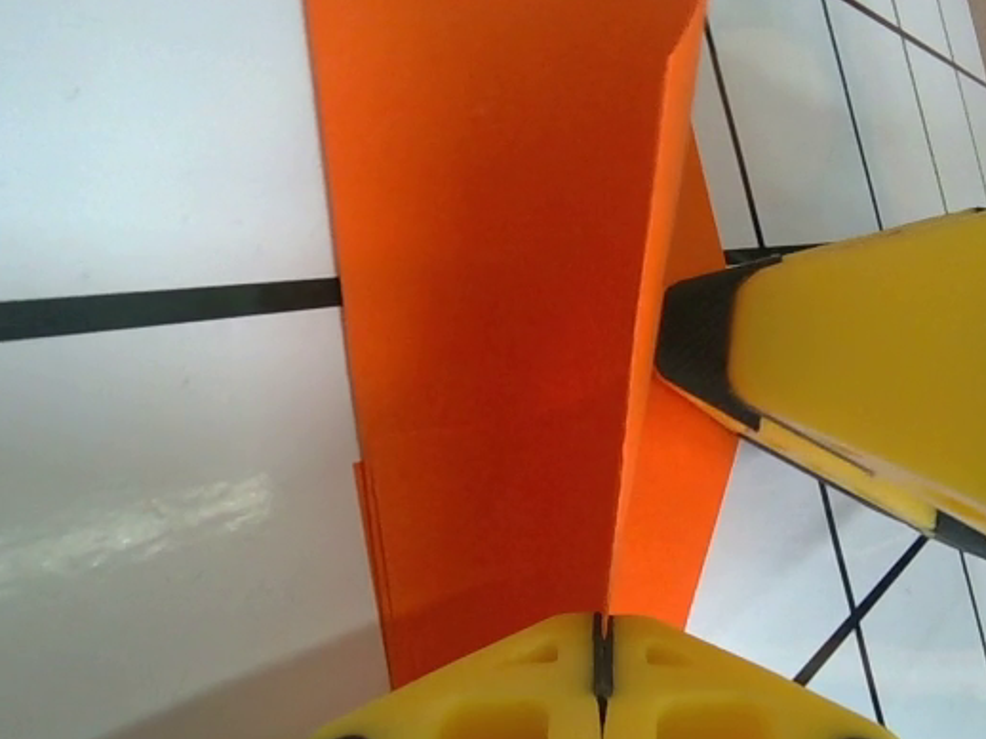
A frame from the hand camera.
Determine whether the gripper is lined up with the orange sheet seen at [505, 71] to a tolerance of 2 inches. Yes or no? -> No
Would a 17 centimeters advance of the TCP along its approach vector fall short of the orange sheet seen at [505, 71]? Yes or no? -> No
